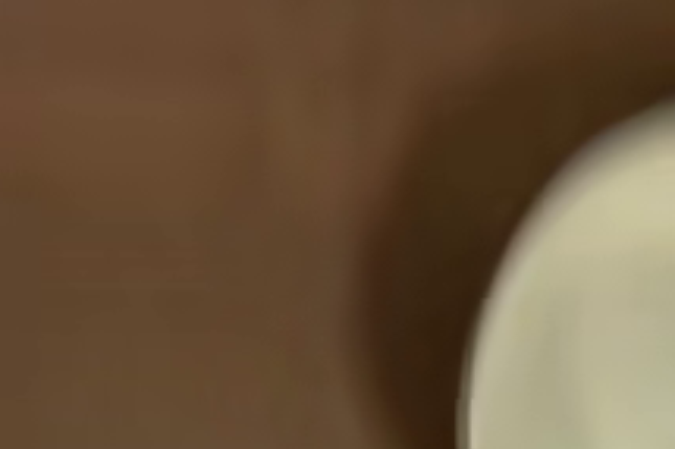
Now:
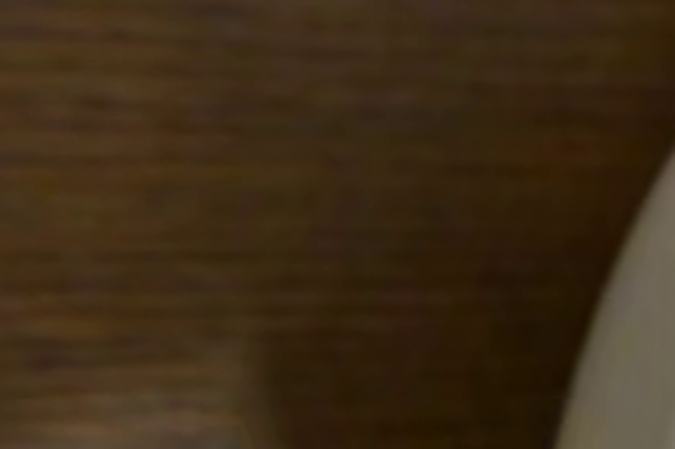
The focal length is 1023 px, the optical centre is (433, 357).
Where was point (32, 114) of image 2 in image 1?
[318, 257]
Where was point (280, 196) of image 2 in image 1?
[387, 288]
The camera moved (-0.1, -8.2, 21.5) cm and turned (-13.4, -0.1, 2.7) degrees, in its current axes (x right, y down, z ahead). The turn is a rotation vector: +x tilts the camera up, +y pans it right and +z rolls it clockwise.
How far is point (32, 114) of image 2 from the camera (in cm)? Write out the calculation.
Same point in image 1: (318, 257)
Lens distortion: small
With the camera's turn undone = (318, 257) rotated by (13.4, 0.1, -2.7) degrees = (303, 11)
Shift in x = 303 - 32 = 271 px
Pixels from centre = 303 - 433 = -130 px
Depth = (focal length * move right - pixels from centre * move ahead) / shift = (1023 * (-0.1) - (-130) * 21.5) / 271 = (-102.3 - (-2795)) / 271 = 2692.7 / 271 = 9.9 cm
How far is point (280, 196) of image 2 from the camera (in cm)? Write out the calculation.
Same point in image 1: (387, 288)
Lens distortion: small
With the camera's turn undone = (387, 288) rotated by (13.4, 0.1, -2.7) degrees = (378, 42)
Shift in y = 42 - 196 = -154 px
Pixels from centre = 42 - 357 = -315 px
Depth = (focal length * move down - pixels from centre * move ahead) / shift = (1023 * (-8.2) - (-315) * 21.5) / (-154) = (-8388.6 - (-6772.5)) / (-154) = -1616.1 / (-154) = 10.5 cm
